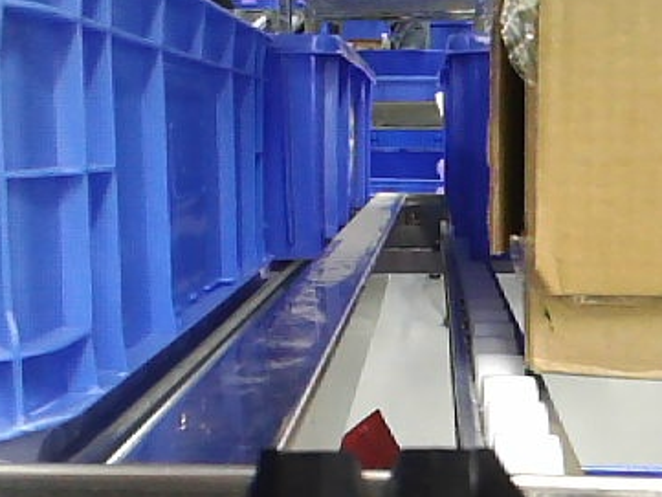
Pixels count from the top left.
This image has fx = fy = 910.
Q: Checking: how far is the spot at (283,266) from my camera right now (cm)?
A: The depth is 69.0 cm.
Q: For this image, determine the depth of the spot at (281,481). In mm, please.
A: It's roughly 105 mm from the lens.
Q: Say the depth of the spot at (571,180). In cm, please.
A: I'd say 35.4 cm.
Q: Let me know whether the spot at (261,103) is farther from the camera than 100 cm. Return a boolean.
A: False
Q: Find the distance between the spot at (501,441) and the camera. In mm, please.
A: Looks like 323 mm.
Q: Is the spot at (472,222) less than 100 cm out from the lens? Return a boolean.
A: True
